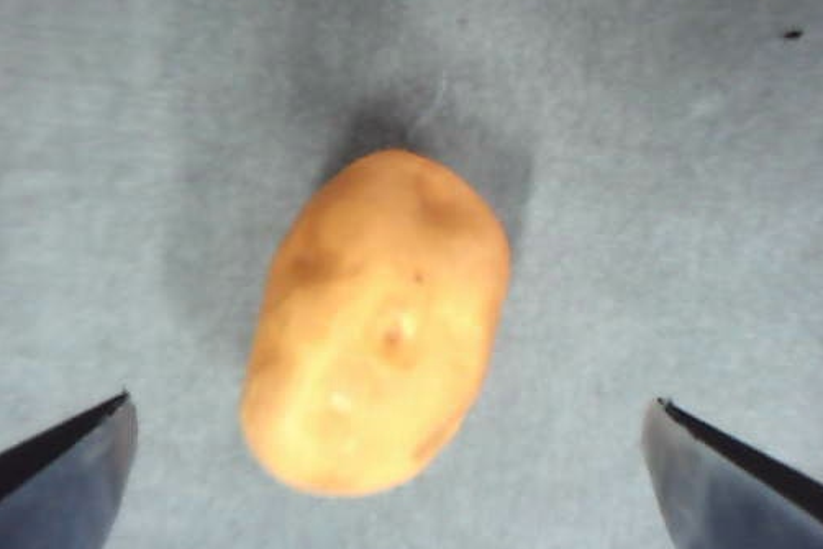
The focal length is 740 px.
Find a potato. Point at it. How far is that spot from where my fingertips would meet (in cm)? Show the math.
Where the fingertips would meet: pixel (402, 413), depth ≈ 13.4 cm
Potato: pixel (376, 322), depth ≈ 17.7 cm
Ahead = object depth - fingertip depth = 17.7 - 13.4 = 4.3 cm
Right of the fingertips ≈ -0.6 cm
Down from the fingertips ≈ -1.4 cm
Straight-line distance = √(ahead² + right² + down²) = √(4.3² + (-0.6)² + (-1.4)²) = 4.6 cm
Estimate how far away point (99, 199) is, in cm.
22.0
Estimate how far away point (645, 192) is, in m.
0.226
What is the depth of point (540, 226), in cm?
22.8
